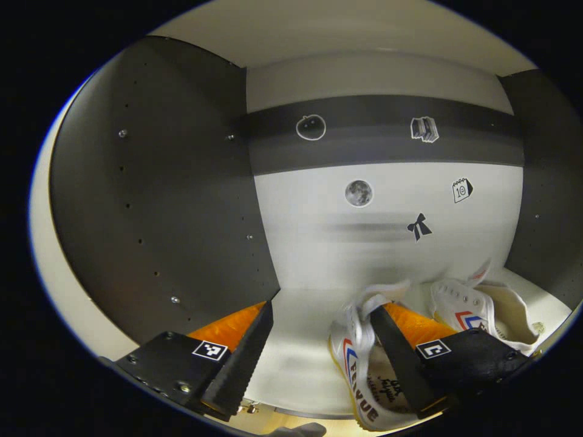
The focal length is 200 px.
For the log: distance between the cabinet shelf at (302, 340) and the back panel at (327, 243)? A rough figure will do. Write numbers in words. Seven inches
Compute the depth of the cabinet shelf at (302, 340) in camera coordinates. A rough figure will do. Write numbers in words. Eight inches
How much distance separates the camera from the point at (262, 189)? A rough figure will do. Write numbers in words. Twelve inches
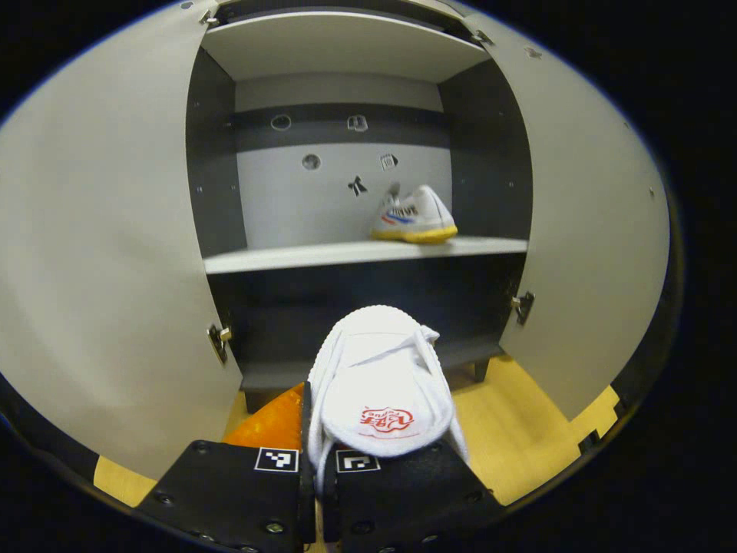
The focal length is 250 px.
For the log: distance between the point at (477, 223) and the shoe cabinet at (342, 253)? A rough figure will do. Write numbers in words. Thirteen inches
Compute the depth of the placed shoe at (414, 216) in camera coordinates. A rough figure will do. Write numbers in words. Eleven inches
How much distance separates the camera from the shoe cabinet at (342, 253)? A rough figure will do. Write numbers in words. Ten inches
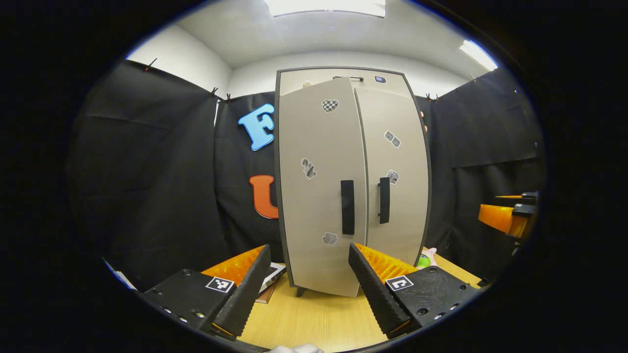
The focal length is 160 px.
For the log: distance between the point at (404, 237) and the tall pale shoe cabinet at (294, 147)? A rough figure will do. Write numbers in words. Seventeen inches
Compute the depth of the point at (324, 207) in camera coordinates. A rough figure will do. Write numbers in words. Fifteen inches
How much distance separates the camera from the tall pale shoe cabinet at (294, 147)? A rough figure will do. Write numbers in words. Sixteen inches
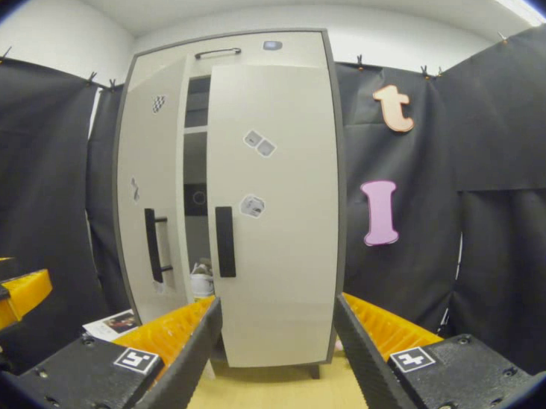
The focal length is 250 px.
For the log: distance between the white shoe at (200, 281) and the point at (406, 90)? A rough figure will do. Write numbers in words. Fifty-three inches
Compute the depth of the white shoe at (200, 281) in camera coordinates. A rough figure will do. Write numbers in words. Twenty inches
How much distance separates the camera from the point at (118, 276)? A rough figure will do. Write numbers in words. Thirty-eight inches
